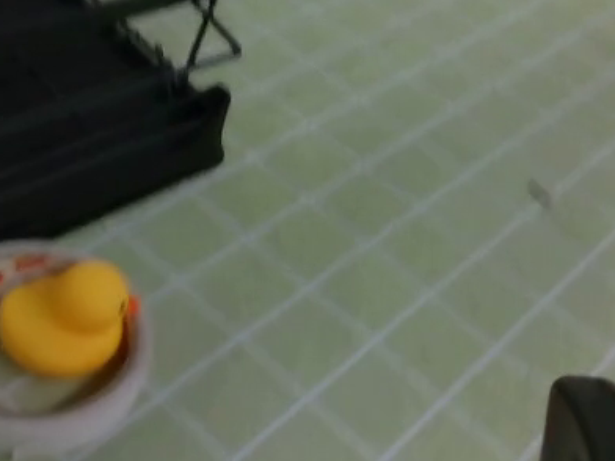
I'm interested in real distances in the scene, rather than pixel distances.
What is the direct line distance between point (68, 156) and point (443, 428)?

21.9 cm.

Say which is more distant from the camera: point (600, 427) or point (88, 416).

Point (88, 416).

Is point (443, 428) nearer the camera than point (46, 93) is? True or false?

True.

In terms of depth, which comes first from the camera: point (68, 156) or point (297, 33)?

Point (68, 156).

